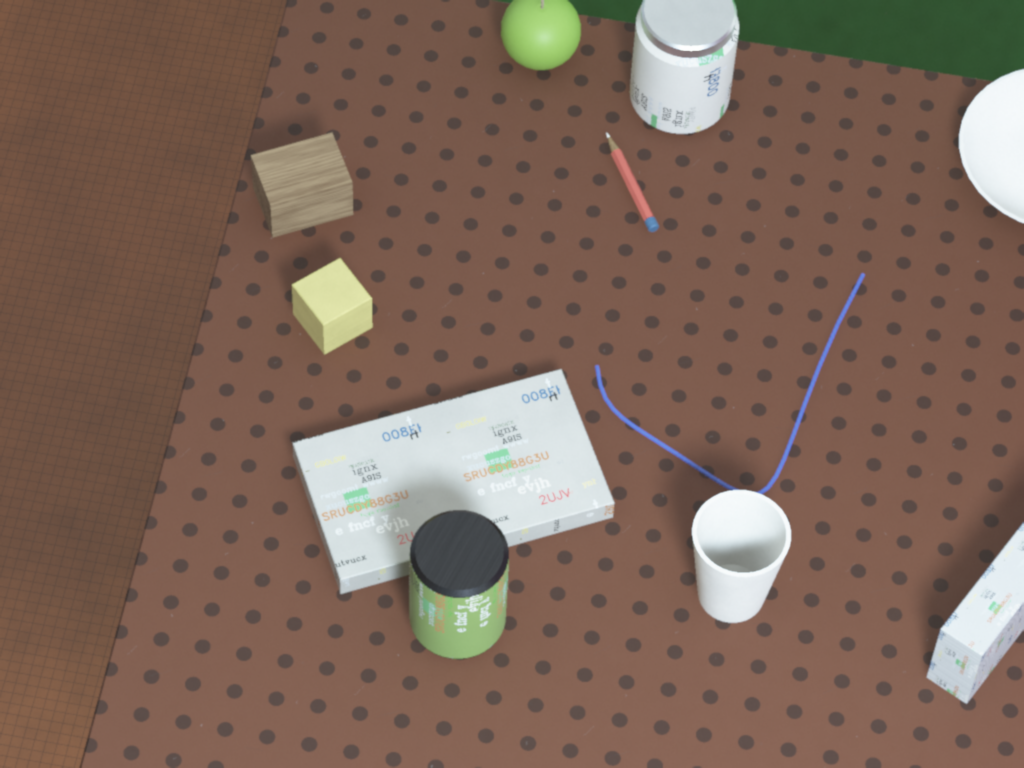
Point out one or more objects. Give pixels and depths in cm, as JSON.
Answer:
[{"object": "jar", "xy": [683, 62], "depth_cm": 281.1}, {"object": "cube", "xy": [332, 306], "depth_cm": 274.9}]

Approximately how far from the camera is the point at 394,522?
8.774 ft

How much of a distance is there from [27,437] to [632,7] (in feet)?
2.83

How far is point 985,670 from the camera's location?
2.62 m

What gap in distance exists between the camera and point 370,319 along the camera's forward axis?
278.0cm

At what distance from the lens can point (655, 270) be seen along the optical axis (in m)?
2.83

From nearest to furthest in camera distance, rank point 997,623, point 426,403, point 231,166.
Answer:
point 997,623
point 426,403
point 231,166

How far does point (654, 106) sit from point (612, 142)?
1.85 inches

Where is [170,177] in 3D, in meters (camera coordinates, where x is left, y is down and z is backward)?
(0.395, -0.239, -3.995)

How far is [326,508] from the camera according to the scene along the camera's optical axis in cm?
267.9

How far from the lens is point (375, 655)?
8.669 ft

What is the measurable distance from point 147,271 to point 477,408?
1268mm

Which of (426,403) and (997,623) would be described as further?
(426,403)

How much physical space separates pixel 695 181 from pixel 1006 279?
0.884 feet

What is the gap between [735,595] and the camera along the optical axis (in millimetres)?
2612

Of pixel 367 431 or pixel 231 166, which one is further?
pixel 231 166

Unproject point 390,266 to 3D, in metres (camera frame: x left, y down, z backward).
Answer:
(0.099, -0.096, -2.825)

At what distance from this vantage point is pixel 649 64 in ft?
9.29
